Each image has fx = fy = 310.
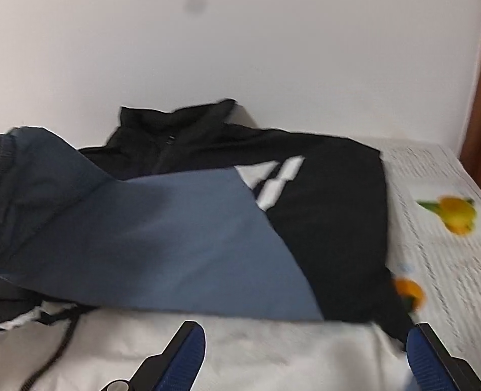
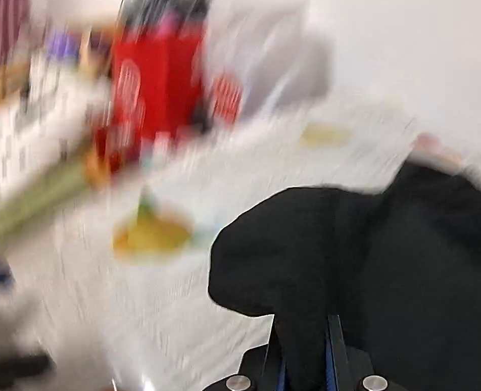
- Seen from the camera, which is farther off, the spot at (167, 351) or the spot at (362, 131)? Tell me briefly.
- the spot at (362, 131)
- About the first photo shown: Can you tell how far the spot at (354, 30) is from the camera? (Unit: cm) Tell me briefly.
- That's 43 centimeters.
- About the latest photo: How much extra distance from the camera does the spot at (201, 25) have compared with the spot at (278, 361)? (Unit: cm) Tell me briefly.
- It's 55 centimeters farther away.
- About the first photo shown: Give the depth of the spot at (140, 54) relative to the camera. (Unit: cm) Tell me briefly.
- I'd say 49 centimeters.
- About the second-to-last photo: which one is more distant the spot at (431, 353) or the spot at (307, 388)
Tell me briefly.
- The spot at (307, 388) lies farther out.
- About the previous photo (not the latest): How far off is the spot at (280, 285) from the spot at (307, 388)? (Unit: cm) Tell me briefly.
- Around 10 centimeters.
